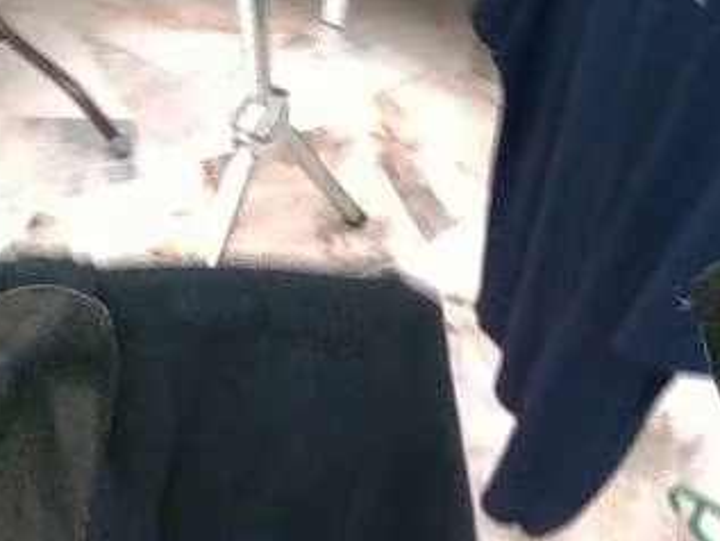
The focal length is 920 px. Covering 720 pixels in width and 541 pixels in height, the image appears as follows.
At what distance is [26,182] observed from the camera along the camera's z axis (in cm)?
131.5

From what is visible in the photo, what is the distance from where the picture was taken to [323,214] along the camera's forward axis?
1.33 meters

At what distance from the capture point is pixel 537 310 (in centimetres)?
77.0

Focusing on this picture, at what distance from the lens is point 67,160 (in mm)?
1361

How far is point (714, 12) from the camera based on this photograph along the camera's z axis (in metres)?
0.54

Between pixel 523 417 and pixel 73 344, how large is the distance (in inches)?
28.40

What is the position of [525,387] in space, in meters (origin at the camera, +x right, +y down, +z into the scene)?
(0.147, 0.104, 0.808)

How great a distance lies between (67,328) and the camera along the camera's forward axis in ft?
0.28

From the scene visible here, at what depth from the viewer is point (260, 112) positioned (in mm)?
944

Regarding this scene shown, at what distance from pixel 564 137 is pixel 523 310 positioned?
166mm

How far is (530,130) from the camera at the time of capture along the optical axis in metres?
0.79

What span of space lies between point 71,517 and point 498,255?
812 mm

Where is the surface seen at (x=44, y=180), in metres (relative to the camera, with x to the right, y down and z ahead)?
(-0.449, -0.126, 1.322)

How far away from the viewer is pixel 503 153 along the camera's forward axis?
32.62 inches

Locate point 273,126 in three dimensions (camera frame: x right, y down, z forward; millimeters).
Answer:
(-87, -144, 945)

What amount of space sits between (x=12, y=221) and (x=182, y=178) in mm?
244
